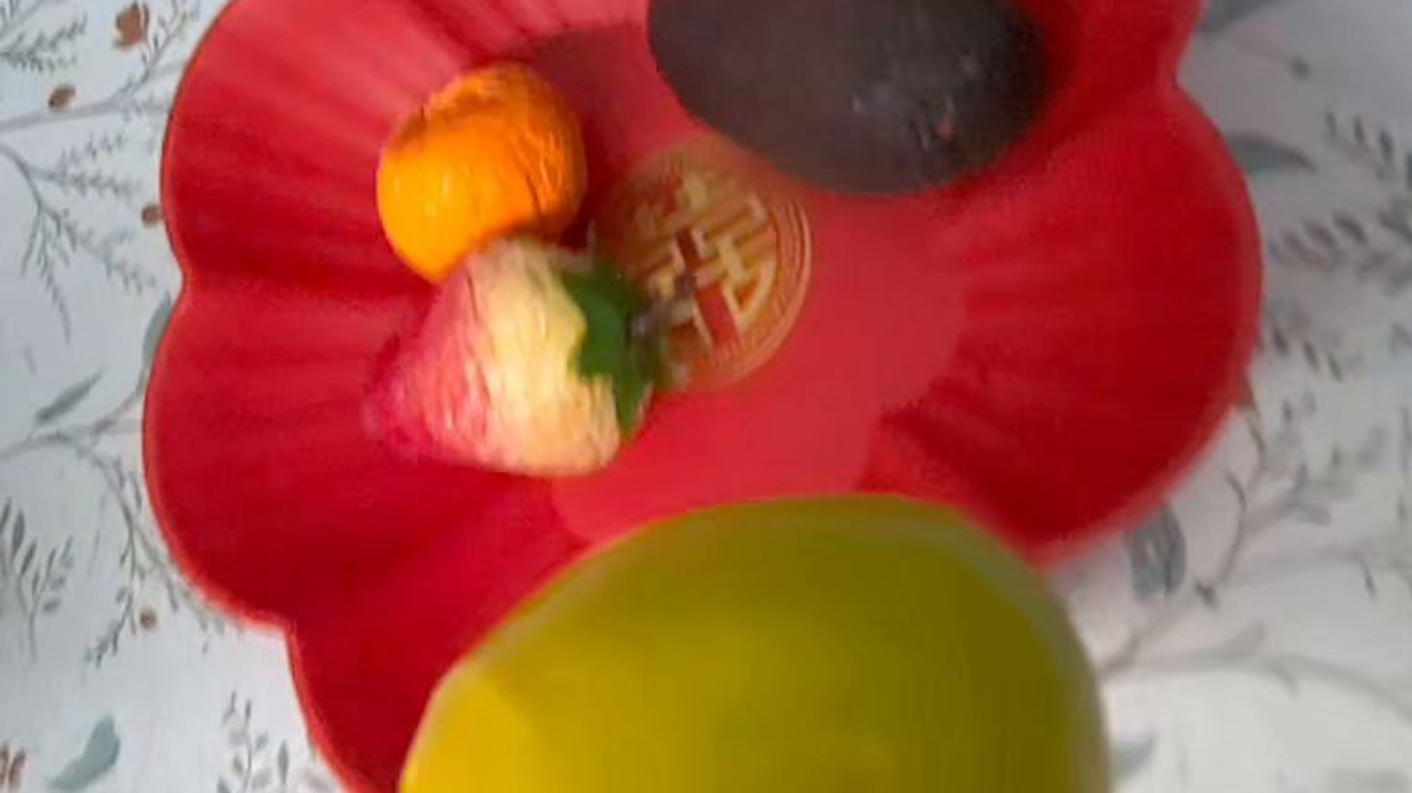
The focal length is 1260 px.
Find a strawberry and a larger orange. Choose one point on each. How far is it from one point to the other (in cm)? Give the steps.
Strawberry: pixel (521, 370), depth ≈ 26.5 cm
Larger orange: pixel (484, 166), depth ≈ 28.7 cm
Offset in the image plane ≈ 4.4 cm
Depth offset = 28.7 - 26.5 = 2.2 cm
Distance = √(offset in the image plane² + depth offset²) = √(4.4² + 2.2²) = 4.9 cm
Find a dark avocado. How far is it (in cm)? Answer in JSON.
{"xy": [844, 51], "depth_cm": 25.7}
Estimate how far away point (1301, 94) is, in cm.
27.1
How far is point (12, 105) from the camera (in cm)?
41.5
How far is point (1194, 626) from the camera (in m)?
0.254
